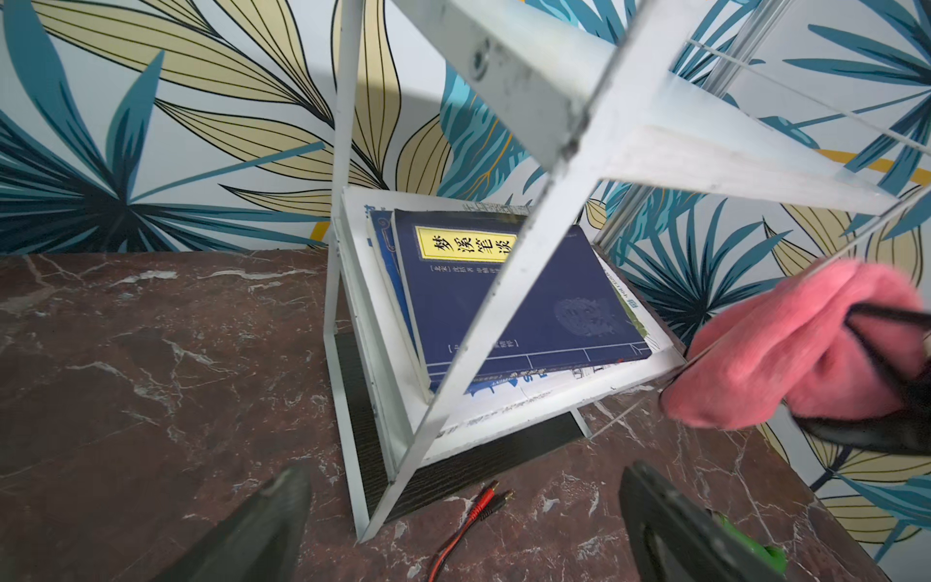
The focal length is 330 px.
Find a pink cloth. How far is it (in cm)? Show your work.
Pixel: (787, 352)
Opposite edges: (785, 280), (795, 415)
Size in pixels = sqrt((795 - 785)**2 + (415 - 280)**2) = 135 px
Actual size ~ 10.1 cm
Distance = focal length * actual size / size in pixels = 330 * 10.1 / 135 = 24.7 cm
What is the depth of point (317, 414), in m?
0.340
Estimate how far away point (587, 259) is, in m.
0.300
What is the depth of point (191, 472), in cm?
27.7
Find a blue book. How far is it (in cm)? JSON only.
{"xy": [570, 328], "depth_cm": 23.8}
